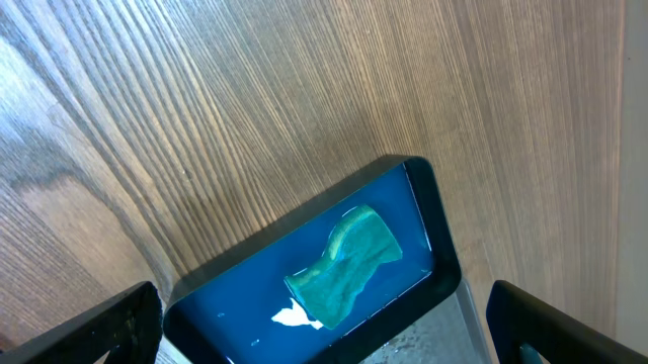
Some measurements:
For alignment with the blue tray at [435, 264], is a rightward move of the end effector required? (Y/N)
Y.
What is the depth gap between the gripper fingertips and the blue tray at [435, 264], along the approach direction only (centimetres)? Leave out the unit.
24.0
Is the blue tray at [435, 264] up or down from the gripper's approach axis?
down
